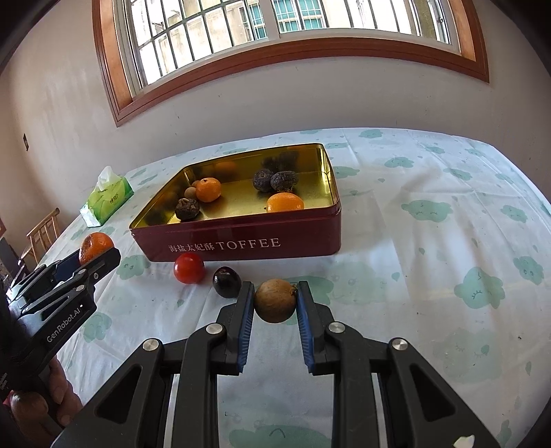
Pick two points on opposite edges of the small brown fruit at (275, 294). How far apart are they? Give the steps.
Actual size ~ 2.6 cm
Opposite edges: (275, 278), (275, 323)
Size in the image = 323 - 278 = 45 px
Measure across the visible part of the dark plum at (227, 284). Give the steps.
Actual size ~ 2.8 cm
Opposite edges: (227, 266), (227, 298)
Size in the image = 298 - 266 = 32 px
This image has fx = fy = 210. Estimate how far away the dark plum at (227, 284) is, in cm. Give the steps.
Depth = focal length * actual size / size in the image = 210 * 2.8 / 32 = 18.4 cm
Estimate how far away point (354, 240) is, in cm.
20.1
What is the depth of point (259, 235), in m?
0.187
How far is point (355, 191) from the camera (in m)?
0.267
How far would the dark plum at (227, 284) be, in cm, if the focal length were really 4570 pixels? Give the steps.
Depth = focal length * actual size / size in the image = 4570 * 2.8 / 32 = 399.9 cm
